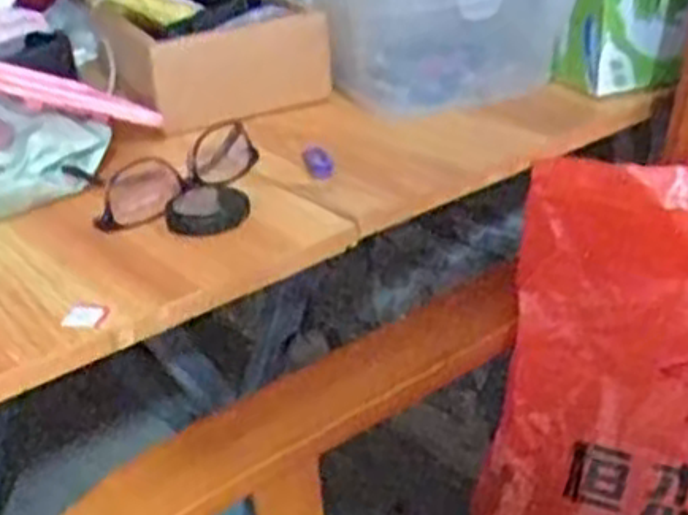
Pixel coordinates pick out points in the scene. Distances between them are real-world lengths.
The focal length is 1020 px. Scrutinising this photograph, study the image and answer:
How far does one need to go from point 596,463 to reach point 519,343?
0.096m

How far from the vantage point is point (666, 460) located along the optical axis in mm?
667

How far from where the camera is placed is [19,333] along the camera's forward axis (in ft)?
1.783

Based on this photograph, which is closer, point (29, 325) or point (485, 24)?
point (29, 325)

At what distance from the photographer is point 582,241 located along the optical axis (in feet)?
2.201

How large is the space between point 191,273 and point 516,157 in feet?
0.828

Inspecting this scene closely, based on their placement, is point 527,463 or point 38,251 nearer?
point 38,251

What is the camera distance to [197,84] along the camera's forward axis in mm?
783

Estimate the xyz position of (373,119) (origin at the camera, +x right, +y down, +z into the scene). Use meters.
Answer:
(0.021, -0.102, 0.783)

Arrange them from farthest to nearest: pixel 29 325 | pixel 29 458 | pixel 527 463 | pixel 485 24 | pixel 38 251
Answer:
pixel 29 458 → pixel 485 24 → pixel 527 463 → pixel 38 251 → pixel 29 325

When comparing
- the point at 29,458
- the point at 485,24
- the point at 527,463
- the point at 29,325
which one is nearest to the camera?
the point at 29,325

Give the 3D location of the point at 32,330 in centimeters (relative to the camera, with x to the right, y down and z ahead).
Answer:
(-17.1, 4.0, 54.6)

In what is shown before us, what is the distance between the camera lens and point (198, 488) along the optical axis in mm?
578

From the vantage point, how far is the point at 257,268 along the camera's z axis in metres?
0.609

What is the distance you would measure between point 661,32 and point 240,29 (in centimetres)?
31.0

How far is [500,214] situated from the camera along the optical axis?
1.169 meters

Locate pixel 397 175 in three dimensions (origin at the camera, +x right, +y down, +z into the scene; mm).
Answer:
(34, -53, 679)

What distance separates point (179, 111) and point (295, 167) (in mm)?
130

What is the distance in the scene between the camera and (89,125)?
0.725 metres

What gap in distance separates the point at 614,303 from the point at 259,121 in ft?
0.989

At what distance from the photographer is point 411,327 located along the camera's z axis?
27.54 inches

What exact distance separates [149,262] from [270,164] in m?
0.152

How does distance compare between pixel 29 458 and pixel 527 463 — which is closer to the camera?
pixel 527 463
